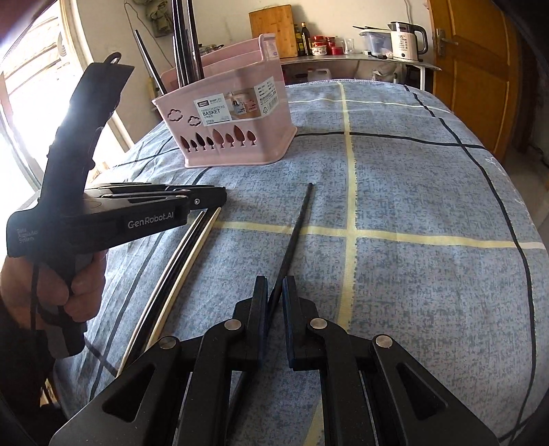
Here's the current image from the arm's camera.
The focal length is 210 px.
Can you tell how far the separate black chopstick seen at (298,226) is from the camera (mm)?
About 152 mm

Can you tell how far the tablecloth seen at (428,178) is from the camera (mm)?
About 149 mm

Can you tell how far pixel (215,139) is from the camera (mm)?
About 218 mm

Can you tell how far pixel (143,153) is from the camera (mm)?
About 373 mm

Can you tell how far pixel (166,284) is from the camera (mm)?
About 145 mm

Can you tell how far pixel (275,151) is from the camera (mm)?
About 217 mm

